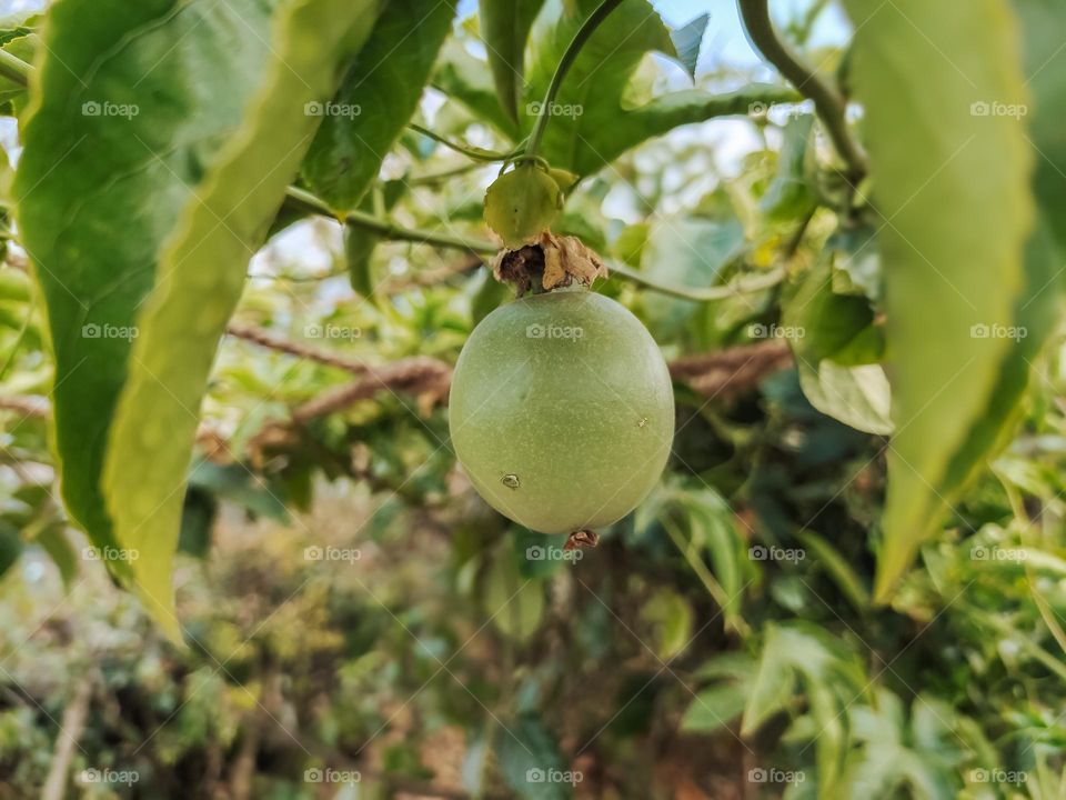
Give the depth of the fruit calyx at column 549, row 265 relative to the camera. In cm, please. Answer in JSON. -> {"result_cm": 27.2}
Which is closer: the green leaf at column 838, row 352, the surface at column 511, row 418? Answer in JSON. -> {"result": "surface at column 511, row 418"}
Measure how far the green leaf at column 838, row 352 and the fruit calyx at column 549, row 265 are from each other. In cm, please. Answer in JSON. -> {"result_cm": 10.1}
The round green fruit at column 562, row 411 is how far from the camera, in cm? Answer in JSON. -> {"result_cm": 24.4}
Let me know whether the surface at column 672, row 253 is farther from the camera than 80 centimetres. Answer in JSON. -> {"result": false}
